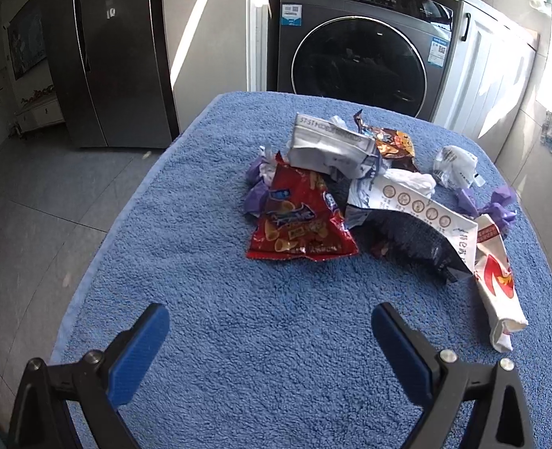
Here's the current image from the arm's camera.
the point at (258, 131) range from camera = 0.336 m
distant one of the point at (393, 237), the point at (195, 85) = the point at (195, 85)
larger camera distance the point at (185, 251) or the point at (391, 76) = the point at (391, 76)
